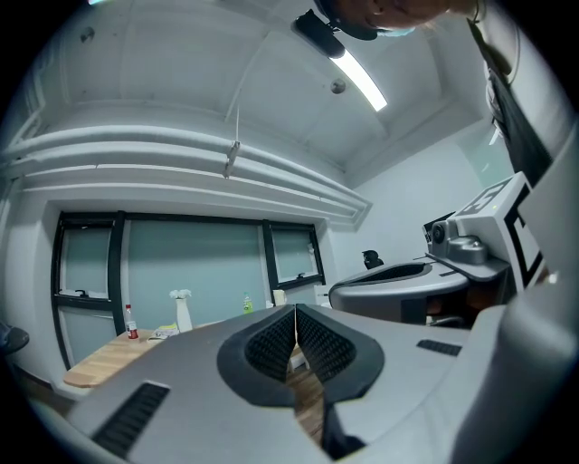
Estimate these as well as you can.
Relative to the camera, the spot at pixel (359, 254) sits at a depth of 2.48 meters.
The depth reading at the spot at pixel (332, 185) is 1.61 meters.
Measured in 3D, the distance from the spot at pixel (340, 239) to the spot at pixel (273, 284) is 1.33 meters.
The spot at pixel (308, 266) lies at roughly 2.08 meters from the camera.
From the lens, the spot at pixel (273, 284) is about 1.57 meters away.
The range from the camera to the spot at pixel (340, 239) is 2.22 meters.
